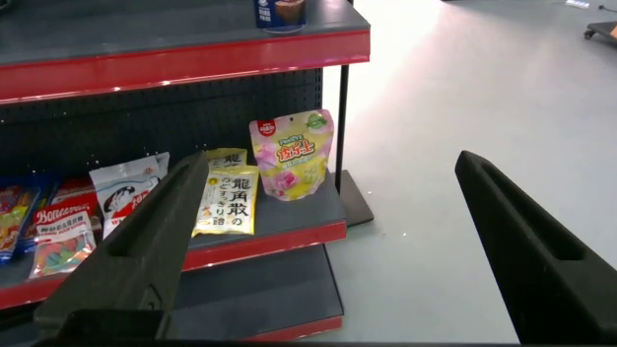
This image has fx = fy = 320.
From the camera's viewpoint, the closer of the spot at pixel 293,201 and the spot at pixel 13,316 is the spot at pixel 293,201.
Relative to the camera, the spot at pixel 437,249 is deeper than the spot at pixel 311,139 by 0.647m.
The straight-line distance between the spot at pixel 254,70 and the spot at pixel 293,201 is 0.411m.
